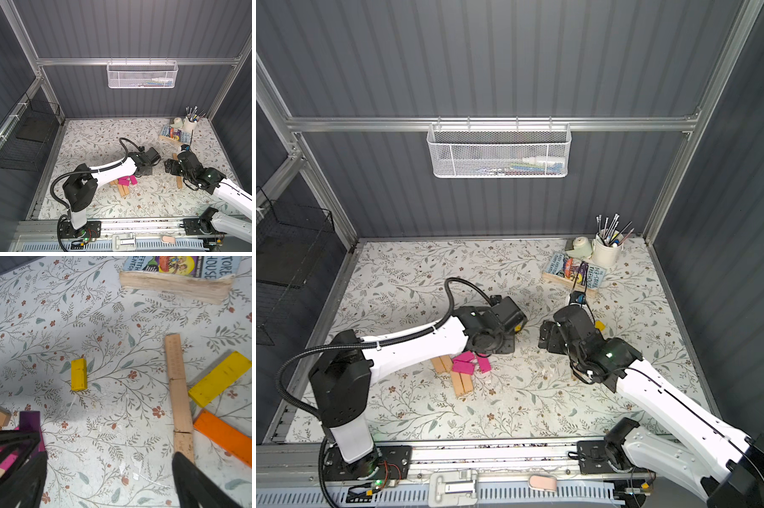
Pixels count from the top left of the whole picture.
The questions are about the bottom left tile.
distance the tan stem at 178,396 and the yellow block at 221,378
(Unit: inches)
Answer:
2.6 in
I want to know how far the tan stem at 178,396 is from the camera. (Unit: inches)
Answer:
9.2 in
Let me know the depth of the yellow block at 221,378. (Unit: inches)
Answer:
9.0 in
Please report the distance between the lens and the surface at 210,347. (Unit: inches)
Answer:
10.0 in
